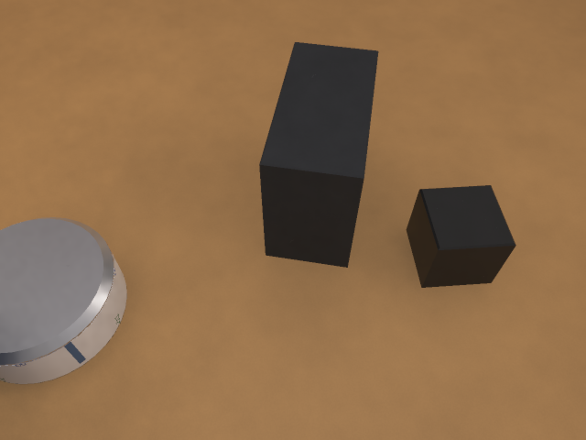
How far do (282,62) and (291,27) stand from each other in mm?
52

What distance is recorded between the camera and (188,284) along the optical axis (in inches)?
11.36

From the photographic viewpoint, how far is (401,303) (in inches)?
11.11

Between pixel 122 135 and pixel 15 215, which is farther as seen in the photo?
pixel 122 135

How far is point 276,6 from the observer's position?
1.532 ft

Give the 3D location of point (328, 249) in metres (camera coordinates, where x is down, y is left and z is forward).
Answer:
(0.017, -0.020, 0.284)

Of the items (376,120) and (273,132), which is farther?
(376,120)

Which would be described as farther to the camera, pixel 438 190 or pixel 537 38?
pixel 537 38

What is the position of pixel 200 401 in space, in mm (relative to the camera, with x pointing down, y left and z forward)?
(91, 47, 249)

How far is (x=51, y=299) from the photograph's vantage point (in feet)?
0.80

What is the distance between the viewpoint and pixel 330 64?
0.28 meters

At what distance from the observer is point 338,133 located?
24.8cm

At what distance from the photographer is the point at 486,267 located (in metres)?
0.27

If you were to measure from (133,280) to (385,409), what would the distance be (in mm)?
158

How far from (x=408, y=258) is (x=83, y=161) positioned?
0.756 ft

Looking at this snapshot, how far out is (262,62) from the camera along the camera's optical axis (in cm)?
41.5

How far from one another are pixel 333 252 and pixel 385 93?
0.17 metres
